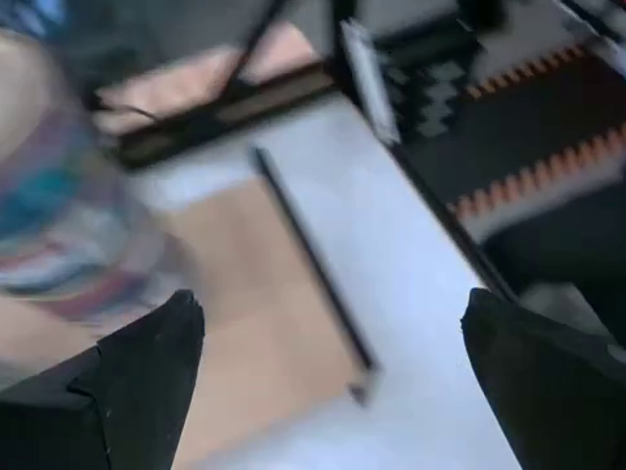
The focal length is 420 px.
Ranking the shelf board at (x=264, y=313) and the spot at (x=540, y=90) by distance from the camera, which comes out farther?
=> The spot at (x=540, y=90).
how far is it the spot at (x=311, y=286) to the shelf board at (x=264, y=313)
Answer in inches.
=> About 1.6in.
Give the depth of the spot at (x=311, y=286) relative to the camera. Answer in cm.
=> About 31.8cm.
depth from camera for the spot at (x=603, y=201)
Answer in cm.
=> About 74.7cm.
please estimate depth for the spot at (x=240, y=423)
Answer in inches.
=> About 10.8in.
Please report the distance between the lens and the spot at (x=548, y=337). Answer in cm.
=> About 7.8cm.
